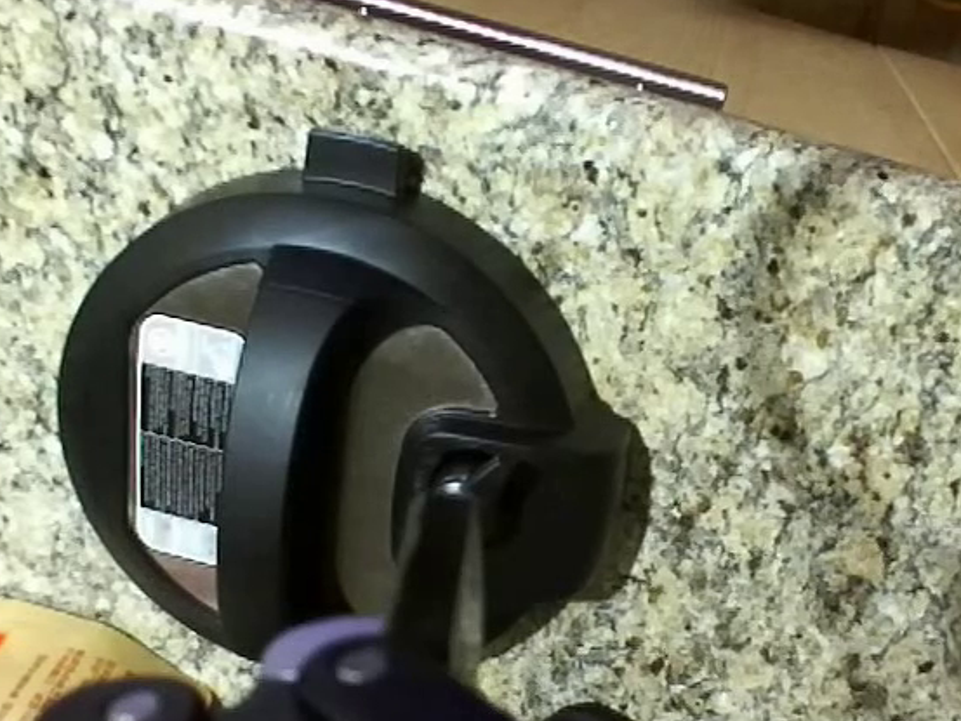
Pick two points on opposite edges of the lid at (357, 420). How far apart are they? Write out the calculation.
Real span ≈ 22.2 cm
Edges: (121, 570), (550, 298)
Span in the image = √((550 − 121)² + (570 − 298)²) = 508 px
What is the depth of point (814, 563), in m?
0.556
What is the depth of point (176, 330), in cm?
49.6
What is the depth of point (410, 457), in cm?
49.5
